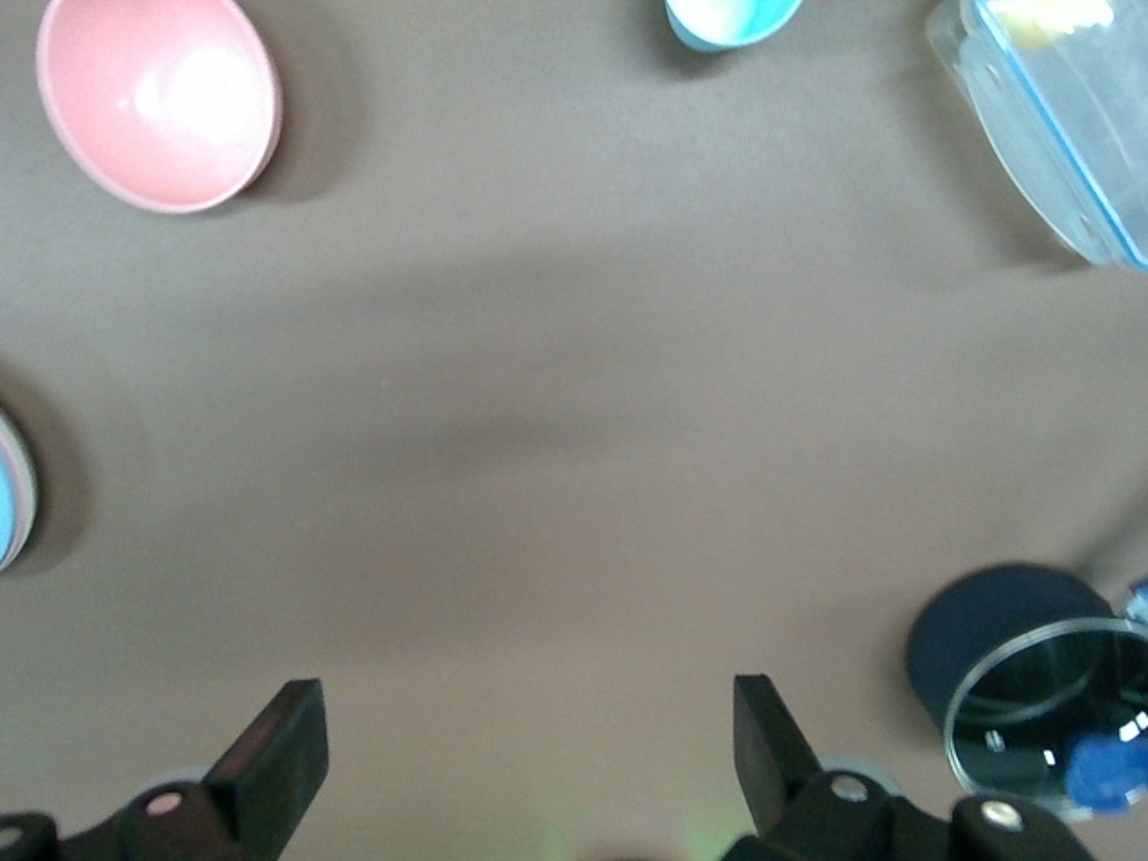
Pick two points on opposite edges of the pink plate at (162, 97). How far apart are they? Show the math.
Physical size ≈ 13.8 cm
Opposite edges: (45, 106), (280, 106)
Size in pixels = 280 − 45 = 235 px
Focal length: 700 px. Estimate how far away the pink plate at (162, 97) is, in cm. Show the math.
Distance from the camera = focal length × physical size ÷ size in pixels = 700 × 13.8 ÷ 235 = 41.1 cm
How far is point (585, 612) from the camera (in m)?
0.571
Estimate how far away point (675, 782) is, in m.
0.630
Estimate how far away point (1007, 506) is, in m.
0.528
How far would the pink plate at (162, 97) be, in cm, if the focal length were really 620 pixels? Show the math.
Distance from the camera = focal length × physical size ÷ size in pixels = 620 × 13.8 ÷ 235 = 36.4 cm
